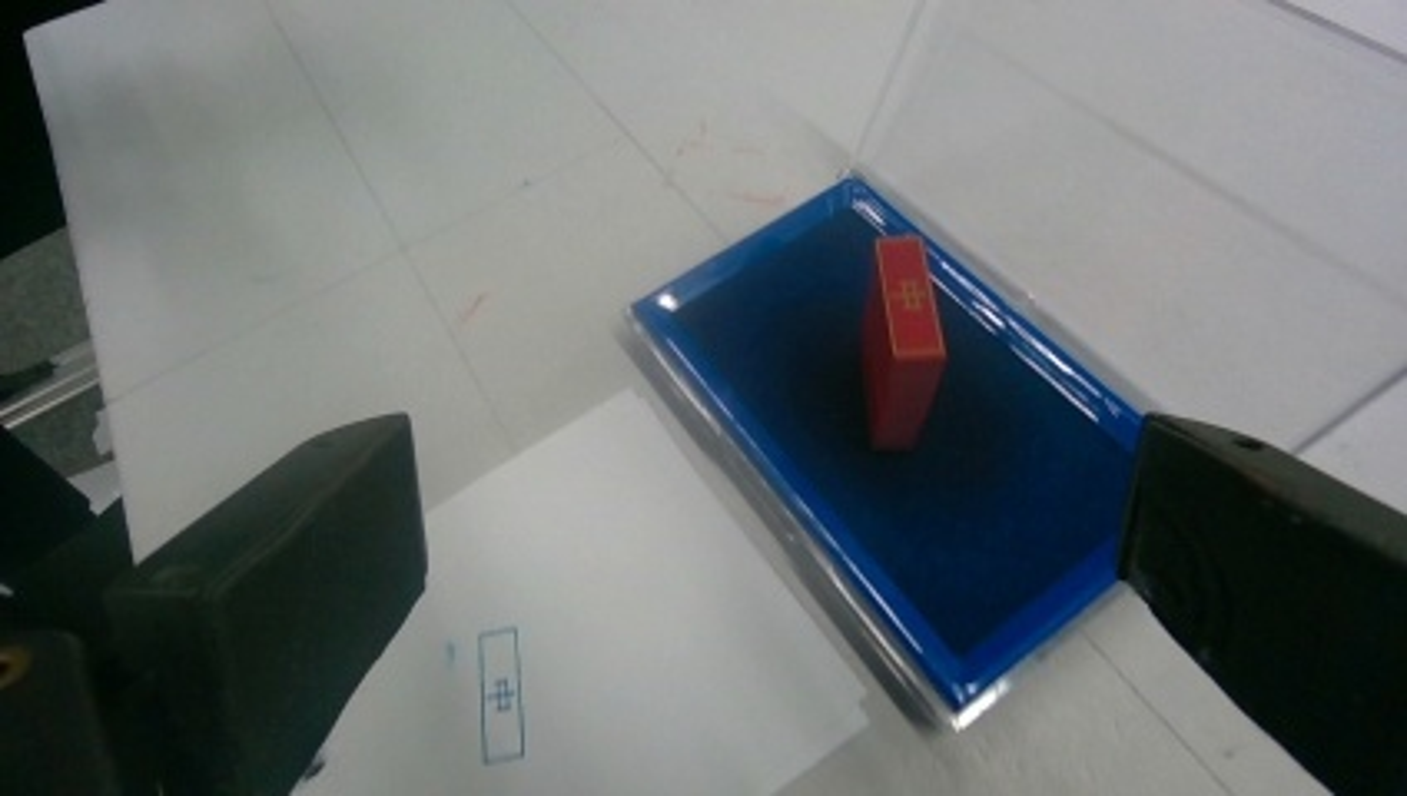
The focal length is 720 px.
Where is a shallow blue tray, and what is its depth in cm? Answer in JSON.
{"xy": [798, 499], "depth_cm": 17.5}
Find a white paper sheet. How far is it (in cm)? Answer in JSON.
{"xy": [598, 631], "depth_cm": 17.9}
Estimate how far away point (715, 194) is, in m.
0.251
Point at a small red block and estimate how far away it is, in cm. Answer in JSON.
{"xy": [904, 339], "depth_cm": 14.5}
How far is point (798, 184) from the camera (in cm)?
24.9
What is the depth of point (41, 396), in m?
1.113
